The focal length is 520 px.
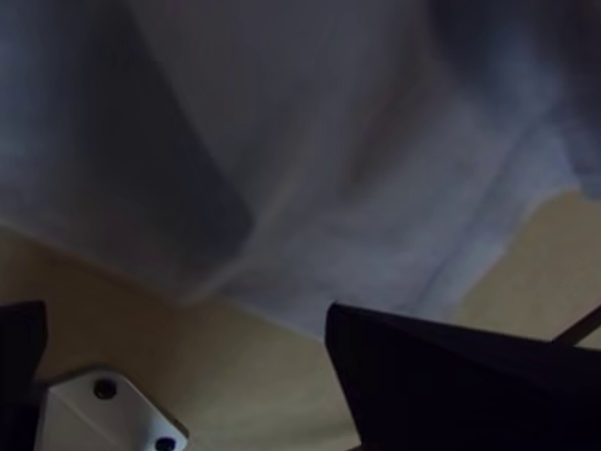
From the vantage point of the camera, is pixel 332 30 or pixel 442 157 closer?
pixel 332 30

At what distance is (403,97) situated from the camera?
12.3cm

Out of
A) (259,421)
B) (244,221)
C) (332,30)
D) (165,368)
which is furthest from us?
(259,421)

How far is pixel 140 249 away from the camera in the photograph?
126mm

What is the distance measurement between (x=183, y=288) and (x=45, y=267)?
0.04 metres

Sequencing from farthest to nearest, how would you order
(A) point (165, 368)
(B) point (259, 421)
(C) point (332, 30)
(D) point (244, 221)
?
(B) point (259, 421)
(A) point (165, 368)
(D) point (244, 221)
(C) point (332, 30)

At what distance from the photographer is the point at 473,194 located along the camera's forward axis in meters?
0.14

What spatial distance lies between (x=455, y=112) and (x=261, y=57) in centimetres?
5.4

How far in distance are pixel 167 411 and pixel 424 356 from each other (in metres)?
0.11

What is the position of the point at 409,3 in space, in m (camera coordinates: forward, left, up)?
(0.110, -0.027, 0.050)

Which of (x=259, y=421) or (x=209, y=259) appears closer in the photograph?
(x=209, y=259)

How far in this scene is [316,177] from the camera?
0.13 metres

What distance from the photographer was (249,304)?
14.4cm

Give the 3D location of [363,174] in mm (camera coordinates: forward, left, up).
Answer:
(131, -16, 13)

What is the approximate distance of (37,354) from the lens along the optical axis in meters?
0.10

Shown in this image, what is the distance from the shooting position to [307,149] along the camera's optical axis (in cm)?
12.3

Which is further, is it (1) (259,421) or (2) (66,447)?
(1) (259,421)

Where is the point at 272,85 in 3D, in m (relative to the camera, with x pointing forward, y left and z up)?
(0.112, 0.006, 0.031)

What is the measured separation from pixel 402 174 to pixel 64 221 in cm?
8.7

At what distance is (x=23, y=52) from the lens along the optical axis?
92 millimetres

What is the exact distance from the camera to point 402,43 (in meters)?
0.12

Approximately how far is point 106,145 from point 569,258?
0.539 ft

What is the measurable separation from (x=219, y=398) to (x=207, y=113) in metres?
0.10
